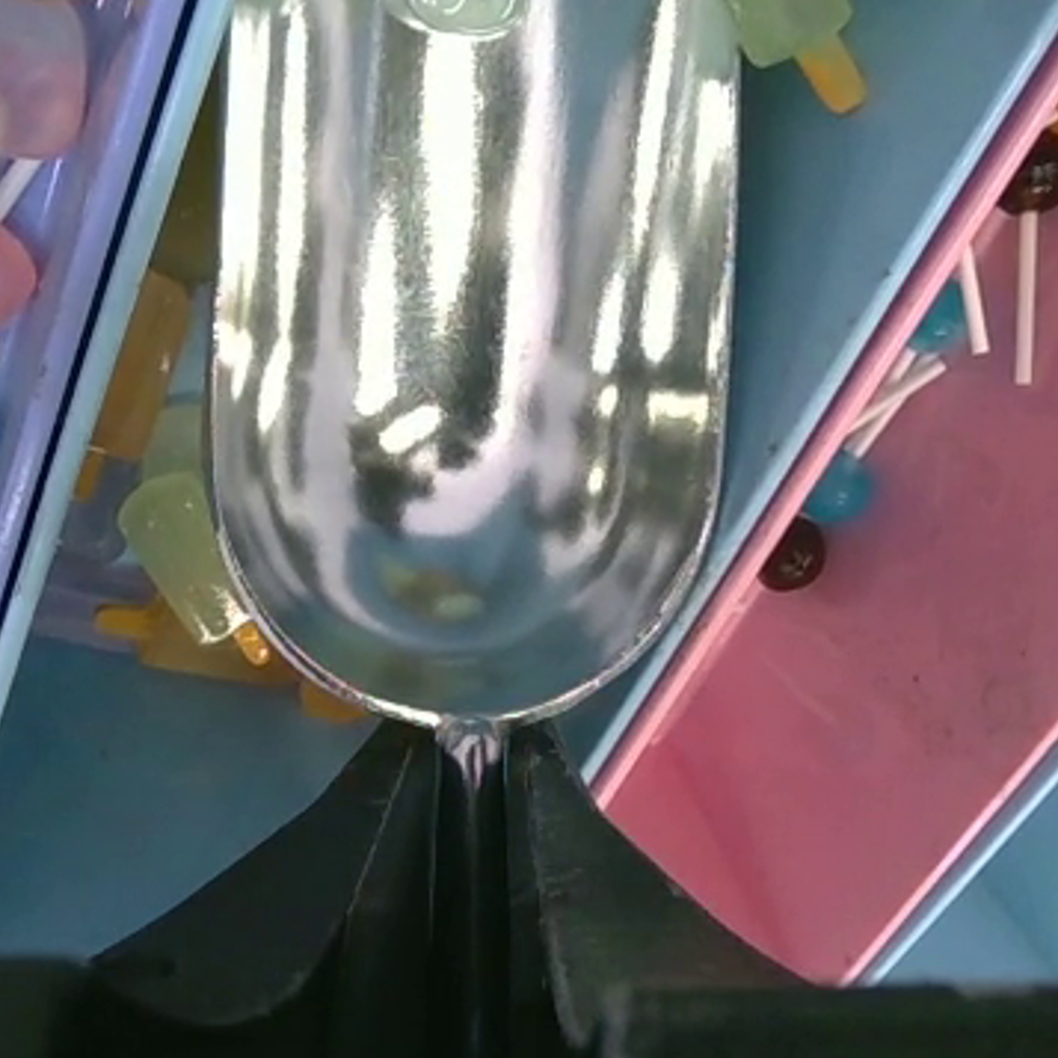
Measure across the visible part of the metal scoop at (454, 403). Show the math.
Real size: about 5.4 cm
Endpoints: (213, 393), (722, 415)
Apparent size = sqrt((722 - 213)^2 + (415 - 393)^2) = 509 px
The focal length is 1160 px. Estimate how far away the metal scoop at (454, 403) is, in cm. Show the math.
Distance = focal length * real size / apparent size = 1160 * 5.4 / 509 = 12.3 cm
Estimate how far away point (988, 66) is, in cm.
10.7
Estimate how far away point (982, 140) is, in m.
0.11
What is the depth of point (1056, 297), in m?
0.20
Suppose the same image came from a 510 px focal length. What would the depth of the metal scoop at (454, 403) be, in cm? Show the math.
Distance = focal length * real size / apparent size = 510 * 5.4 / 509 = 5.4 cm
